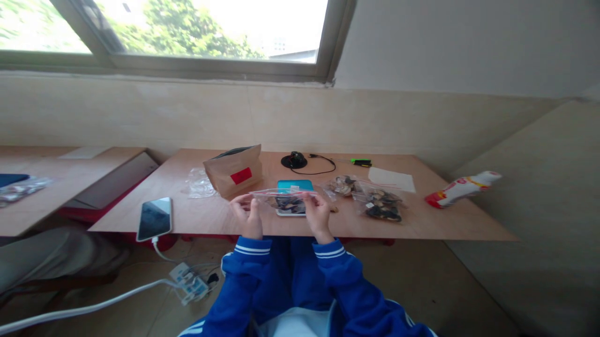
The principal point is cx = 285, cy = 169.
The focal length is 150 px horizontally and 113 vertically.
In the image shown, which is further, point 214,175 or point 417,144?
point 417,144

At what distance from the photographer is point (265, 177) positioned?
635 mm

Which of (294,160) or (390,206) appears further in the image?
(294,160)

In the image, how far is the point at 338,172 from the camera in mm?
661

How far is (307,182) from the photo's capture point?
0.57 m

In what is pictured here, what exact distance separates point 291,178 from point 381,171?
0.41 meters

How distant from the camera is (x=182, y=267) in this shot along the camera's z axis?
2.566 ft

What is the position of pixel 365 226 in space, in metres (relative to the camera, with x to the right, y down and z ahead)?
(0.239, 0.227, 0.449)

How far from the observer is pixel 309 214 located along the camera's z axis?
33.2 cm

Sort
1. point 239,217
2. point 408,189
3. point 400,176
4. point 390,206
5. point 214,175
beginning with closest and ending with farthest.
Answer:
1. point 239,217
2. point 214,175
3. point 390,206
4. point 408,189
5. point 400,176

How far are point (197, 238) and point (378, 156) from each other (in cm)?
123.6

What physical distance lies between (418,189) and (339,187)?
33.1 centimetres

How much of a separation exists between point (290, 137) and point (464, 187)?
624 millimetres

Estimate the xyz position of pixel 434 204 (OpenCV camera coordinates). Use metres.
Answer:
(0.502, 0.157, 0.509)

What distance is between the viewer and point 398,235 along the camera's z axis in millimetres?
431

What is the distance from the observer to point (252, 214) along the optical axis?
1.021 feet

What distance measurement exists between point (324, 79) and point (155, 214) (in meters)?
0.80

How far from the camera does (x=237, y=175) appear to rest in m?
0.46

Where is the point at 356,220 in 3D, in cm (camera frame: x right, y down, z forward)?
(21.6, 21.1, 46.3)

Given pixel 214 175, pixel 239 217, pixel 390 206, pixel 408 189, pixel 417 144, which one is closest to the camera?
pixel 239 217

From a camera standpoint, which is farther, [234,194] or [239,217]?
[234,194]

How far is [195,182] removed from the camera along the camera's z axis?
22.45 inches

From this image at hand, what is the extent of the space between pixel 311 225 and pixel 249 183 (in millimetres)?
309
